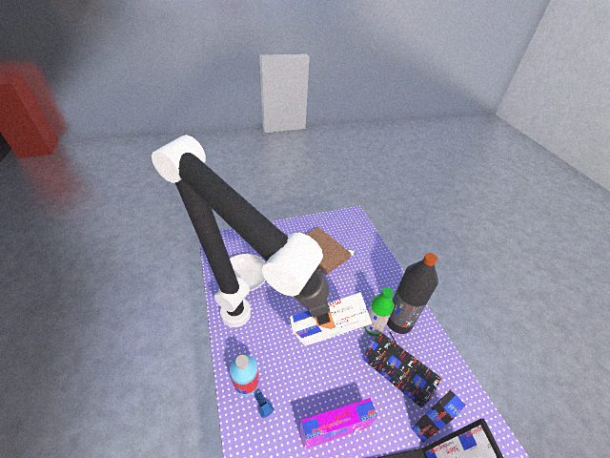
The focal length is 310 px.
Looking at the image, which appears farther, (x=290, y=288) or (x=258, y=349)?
(x=258, y=349)

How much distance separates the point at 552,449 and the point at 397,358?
130.7cm

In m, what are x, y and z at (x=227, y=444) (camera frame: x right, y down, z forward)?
(-0.184, 0.510, 0.746)

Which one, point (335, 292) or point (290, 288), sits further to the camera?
point (335, 292)

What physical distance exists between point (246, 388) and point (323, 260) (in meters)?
0.497

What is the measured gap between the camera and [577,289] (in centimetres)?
216.5

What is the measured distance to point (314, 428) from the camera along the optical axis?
2.281 ft

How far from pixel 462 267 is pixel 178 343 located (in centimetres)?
193.7

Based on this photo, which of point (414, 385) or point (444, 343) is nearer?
point (414, 385)

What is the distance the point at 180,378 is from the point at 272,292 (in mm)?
955

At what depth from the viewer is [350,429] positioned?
741 mm

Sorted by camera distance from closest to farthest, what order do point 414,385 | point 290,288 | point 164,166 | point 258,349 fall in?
1. point 290,288
2. point 164,166
3. point 414,385
4. point 258,349

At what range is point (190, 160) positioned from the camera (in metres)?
0.600

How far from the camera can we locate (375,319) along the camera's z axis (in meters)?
0.901

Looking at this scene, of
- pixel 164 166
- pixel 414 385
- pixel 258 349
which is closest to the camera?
pixel 164 166

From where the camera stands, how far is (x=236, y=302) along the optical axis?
88.2cm

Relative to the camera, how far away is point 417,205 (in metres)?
2.739

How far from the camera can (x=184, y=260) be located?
217.9 centimetres

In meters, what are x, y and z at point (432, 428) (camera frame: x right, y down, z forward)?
(0.287, 0.450, 0.709)

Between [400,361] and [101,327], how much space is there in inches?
67.91

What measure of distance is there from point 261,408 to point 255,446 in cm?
7.8

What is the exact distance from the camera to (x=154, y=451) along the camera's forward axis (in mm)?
1396

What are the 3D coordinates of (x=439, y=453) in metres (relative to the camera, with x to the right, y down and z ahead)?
(0.299, 0.497, 0.697)
